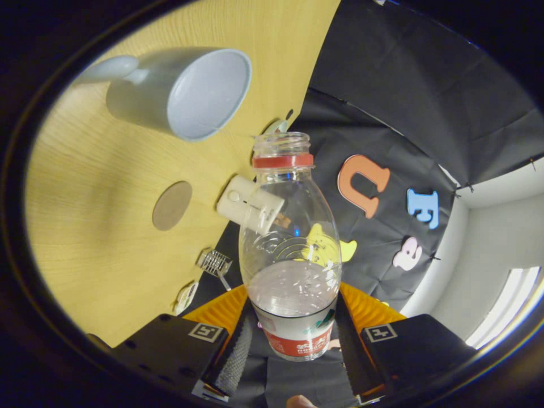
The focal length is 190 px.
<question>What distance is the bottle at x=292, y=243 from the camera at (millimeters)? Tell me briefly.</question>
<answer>Estimated at 90 millimetres.</answer>
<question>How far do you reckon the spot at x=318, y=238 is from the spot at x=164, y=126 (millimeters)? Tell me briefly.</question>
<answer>About 142 millimetres, straight-line.</answer>
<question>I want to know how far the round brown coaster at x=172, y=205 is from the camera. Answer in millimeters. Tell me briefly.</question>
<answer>The depth is 372 millimetres.</answer>
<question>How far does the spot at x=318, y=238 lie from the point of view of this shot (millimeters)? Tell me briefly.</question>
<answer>I'd estimate 90 millimetres.</answer>
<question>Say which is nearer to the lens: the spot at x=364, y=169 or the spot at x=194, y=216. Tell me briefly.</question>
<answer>The spot at x=194, y=216.</answer>
